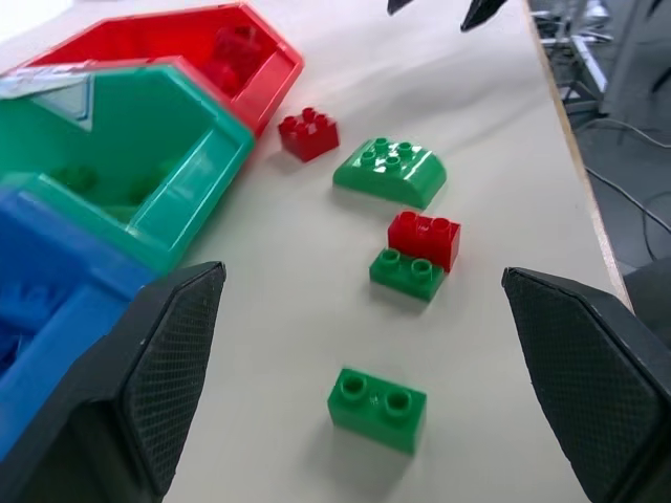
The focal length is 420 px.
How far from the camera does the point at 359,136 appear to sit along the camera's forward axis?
0.314 metres

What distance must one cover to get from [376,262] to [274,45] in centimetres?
23.0

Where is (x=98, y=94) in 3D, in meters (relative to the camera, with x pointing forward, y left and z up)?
(0.263, 0.152, 0.102)

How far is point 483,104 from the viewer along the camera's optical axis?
12.27 inches

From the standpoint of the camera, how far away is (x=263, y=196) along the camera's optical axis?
0.277 meters

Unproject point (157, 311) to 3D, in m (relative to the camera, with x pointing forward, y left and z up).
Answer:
(0.070, 0.030, -0.010)

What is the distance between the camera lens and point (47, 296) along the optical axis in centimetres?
18.1

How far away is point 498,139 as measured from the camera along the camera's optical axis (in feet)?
0.913

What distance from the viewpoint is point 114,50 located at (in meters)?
0.383

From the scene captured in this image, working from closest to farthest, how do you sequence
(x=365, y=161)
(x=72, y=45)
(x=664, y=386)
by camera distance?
(x=664, y=386), (x=365, y=161), (x=72, y=45)

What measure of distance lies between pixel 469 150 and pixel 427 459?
0.657 ft

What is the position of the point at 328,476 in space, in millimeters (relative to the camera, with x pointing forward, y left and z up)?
(151, 2, -82)

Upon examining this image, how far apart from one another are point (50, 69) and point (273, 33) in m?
0.166

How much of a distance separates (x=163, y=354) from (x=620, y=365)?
0.072 metres

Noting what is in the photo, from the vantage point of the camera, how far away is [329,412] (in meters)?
0.167

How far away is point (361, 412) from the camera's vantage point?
14.7 centimetres

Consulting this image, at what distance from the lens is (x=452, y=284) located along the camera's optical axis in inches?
7.93

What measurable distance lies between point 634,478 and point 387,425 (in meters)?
0.090

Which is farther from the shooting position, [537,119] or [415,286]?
[537,119]

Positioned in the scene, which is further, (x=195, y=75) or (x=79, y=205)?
(x=195, y=75)

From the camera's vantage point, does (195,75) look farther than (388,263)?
Yes

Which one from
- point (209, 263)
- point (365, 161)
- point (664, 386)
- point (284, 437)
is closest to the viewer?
point (664, 386)

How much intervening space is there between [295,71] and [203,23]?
89 millimetres
